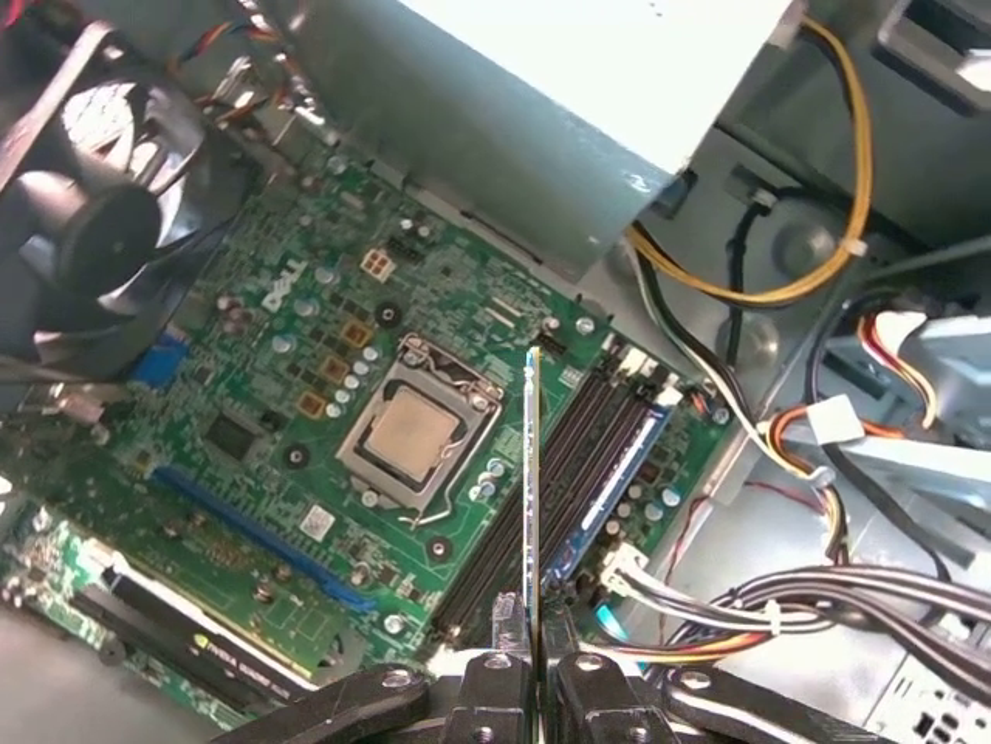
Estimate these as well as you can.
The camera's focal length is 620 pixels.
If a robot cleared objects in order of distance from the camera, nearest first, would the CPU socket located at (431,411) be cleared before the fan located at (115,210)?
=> No
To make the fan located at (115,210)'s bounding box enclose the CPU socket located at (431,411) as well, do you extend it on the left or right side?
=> Right
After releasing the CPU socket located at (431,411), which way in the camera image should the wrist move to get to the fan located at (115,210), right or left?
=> Left
